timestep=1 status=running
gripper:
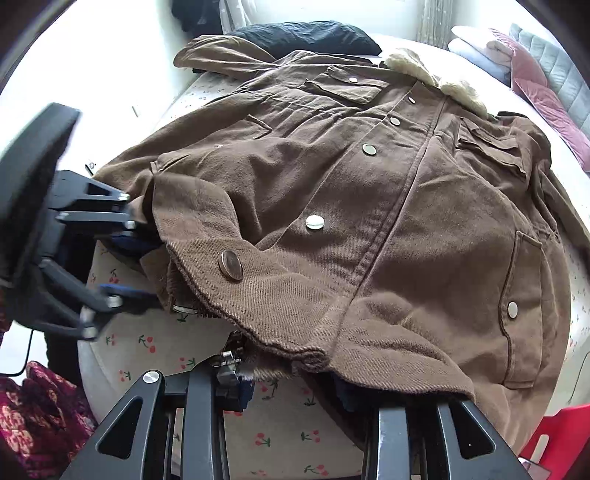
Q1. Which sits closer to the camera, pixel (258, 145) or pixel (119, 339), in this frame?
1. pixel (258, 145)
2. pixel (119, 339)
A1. 2

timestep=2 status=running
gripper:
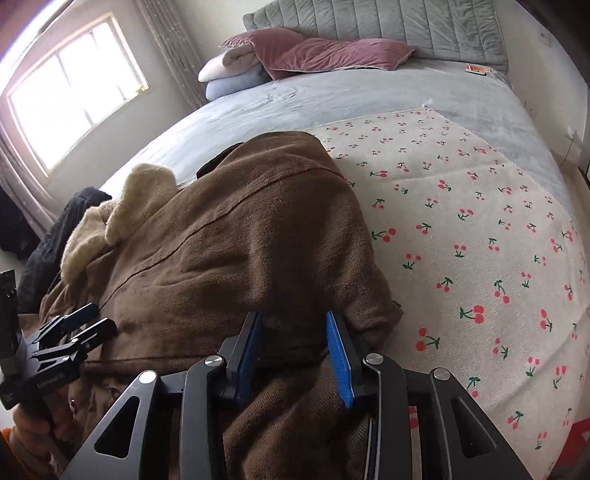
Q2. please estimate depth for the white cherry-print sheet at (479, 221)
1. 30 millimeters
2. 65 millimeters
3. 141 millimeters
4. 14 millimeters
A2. 3

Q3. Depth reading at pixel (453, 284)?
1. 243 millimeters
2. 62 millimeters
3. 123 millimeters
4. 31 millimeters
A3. 3

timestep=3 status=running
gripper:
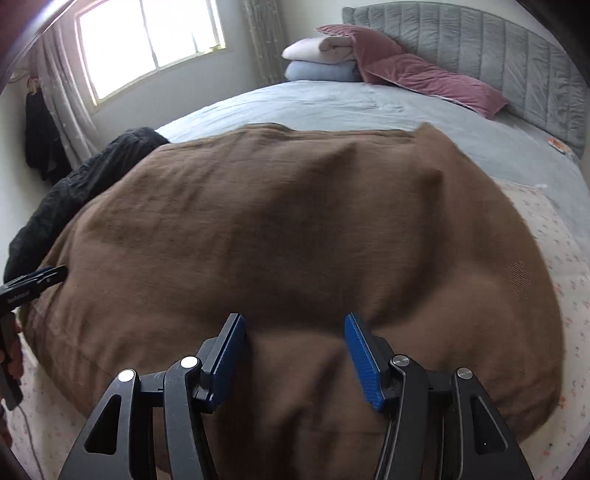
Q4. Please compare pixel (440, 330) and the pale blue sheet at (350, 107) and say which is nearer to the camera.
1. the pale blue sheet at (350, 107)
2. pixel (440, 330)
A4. 2

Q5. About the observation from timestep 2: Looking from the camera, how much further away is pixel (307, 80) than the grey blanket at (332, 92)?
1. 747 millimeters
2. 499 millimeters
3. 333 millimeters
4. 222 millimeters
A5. 4

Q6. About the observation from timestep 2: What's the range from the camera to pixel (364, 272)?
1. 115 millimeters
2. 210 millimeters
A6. 1

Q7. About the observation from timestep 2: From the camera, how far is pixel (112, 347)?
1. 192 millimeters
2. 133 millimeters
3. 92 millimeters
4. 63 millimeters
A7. 2

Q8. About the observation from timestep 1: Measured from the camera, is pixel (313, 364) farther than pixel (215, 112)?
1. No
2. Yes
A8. 1

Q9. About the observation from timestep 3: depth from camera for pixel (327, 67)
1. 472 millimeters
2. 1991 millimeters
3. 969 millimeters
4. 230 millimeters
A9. 3

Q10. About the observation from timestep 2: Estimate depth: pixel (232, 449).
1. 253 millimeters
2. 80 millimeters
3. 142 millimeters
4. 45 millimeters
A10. 2

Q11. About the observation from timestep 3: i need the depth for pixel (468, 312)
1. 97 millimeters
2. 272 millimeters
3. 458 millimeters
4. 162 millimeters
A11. 1

